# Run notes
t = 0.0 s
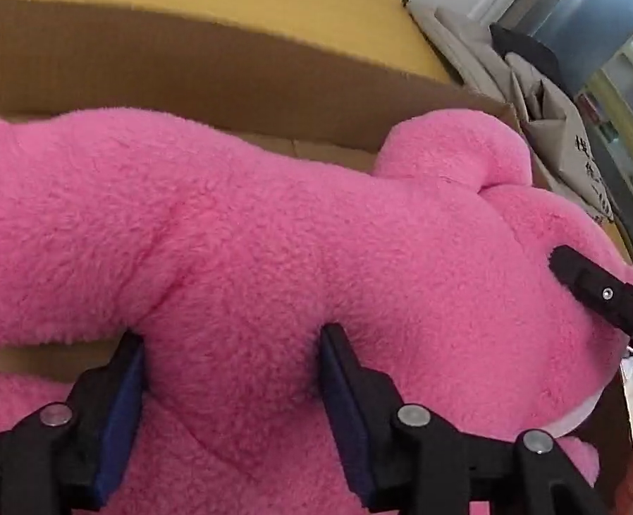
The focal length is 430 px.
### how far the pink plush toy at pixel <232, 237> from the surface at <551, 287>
Around 149 millimeters

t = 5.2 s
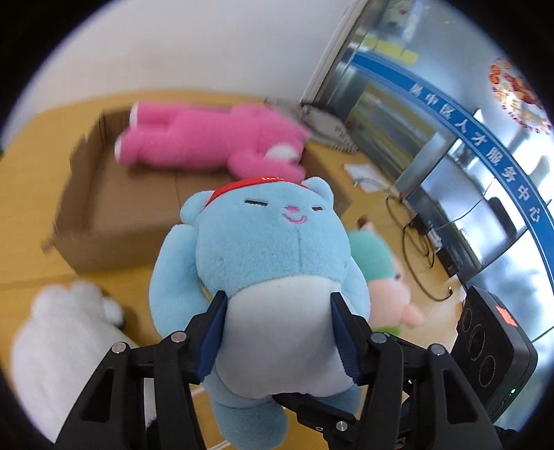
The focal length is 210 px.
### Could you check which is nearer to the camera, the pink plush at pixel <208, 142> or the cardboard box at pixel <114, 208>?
The cardboard box

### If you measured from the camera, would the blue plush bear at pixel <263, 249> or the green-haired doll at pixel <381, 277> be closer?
The blue plush bear

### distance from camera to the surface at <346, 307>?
Around 94 millimeters

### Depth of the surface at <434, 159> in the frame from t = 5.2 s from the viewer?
Around 581 millimeters

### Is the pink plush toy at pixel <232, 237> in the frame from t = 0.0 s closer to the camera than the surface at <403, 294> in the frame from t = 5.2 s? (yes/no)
Yes

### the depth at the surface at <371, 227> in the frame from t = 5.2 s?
Around 319 millimeters

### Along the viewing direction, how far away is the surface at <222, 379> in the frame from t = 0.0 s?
Around 100 millimeters

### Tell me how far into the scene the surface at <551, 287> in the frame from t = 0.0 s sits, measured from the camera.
Around 176 millimeters

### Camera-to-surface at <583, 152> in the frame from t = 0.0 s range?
Around 552 millimeters

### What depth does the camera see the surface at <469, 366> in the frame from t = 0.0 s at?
Around 142 millimeters

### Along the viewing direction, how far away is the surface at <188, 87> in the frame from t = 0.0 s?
Around 213 millimeters

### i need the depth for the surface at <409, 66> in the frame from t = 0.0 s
Around 460 millimeters

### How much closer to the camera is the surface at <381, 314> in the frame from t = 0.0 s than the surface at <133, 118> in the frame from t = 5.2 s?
144 millimeters

